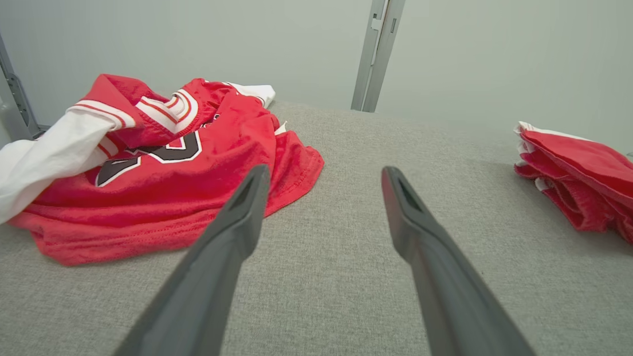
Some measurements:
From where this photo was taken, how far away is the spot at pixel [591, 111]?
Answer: 0.822 m
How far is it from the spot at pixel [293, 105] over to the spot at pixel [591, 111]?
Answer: 0.969 m
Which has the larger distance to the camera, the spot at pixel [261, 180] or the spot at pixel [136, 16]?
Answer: The spot at pixel [136, 16]
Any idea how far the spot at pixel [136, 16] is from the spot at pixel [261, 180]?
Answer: 0.858 m
